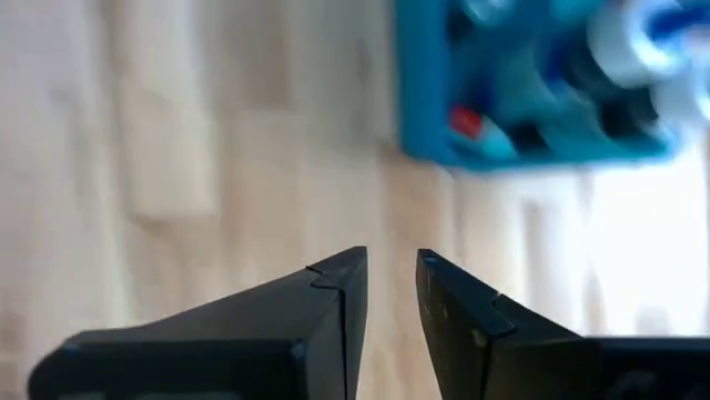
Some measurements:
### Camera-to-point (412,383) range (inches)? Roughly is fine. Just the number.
8

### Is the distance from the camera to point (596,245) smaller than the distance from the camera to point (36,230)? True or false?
false

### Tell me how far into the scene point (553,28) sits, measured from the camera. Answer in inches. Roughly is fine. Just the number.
6

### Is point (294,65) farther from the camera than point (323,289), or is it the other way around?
point (294,65)

